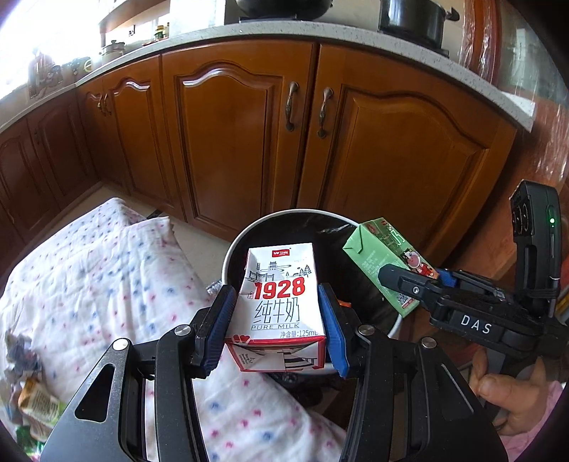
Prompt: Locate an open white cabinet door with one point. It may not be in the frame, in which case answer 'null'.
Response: null

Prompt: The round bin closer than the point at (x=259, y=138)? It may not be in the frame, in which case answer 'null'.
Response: Yes

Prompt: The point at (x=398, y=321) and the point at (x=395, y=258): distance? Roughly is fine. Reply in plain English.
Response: roughly 0.07 metres

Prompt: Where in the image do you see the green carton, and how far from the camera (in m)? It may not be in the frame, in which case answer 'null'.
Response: (x=384, y=263), 0.16 metres

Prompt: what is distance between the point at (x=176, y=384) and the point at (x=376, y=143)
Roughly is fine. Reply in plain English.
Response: It comes to 0.47 metres.

